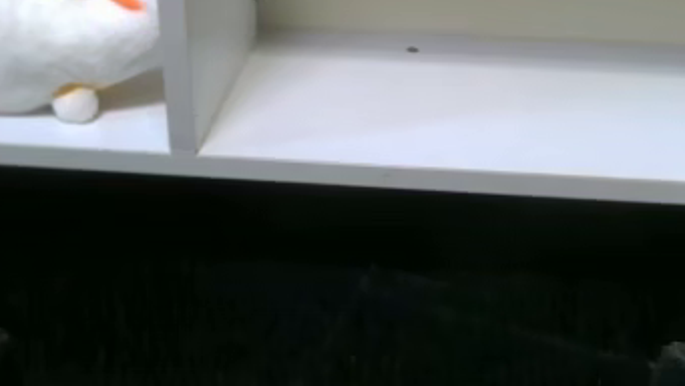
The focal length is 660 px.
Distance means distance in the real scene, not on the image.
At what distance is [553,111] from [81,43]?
0.247 meters

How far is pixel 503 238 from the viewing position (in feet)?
1.328

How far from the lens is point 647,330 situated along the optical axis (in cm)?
34.4

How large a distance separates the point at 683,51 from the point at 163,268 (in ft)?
1.196

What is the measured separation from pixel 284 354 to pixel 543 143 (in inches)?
6.48

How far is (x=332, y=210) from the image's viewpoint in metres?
0.429

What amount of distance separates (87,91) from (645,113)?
29.7cm

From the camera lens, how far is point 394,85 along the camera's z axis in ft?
1.250

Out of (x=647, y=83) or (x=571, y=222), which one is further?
(x=571, y=222)

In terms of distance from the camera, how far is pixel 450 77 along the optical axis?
0.394 m

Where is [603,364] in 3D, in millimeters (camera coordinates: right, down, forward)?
(126, 82, 324)

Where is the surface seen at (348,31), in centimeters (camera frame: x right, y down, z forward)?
(0.4, -11.3, 45.2)

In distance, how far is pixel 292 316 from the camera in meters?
0.348

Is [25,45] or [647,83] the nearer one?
[25,45]

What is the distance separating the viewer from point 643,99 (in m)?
0.374

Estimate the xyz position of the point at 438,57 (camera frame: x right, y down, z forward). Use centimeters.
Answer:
(6.2, -8.7, 41.7)

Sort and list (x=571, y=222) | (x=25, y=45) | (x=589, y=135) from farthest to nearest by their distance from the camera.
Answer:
(x=571, y=222), (x=589, y=135), (x=25, y=45)

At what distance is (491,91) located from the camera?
1.243 ft

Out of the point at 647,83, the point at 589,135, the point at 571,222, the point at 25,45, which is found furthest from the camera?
the point at 571,222

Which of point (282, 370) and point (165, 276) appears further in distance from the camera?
point (165, 276)

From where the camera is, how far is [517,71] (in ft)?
1.317

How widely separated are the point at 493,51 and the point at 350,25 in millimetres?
99

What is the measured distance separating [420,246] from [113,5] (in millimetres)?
218
